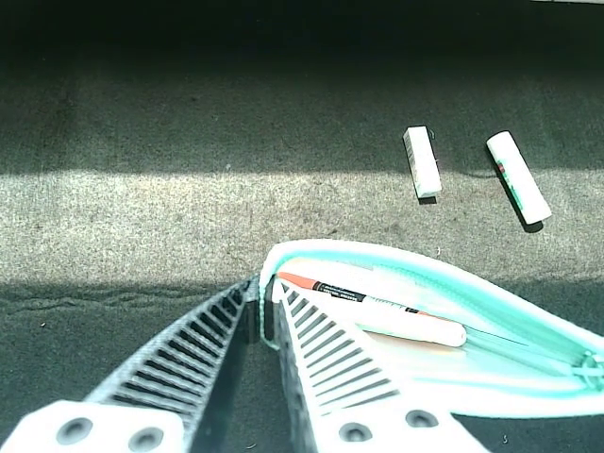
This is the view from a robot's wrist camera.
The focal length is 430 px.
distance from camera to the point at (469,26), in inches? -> approximately 15.1 inches
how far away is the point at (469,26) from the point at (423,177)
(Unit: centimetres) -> approximately 15.8 centimetres
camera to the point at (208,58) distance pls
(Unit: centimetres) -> approximately 36.6 centimetres
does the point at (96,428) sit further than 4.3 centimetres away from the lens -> yep
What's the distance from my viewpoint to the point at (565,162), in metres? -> approximately 0.352 metres
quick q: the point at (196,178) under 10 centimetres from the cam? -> nope
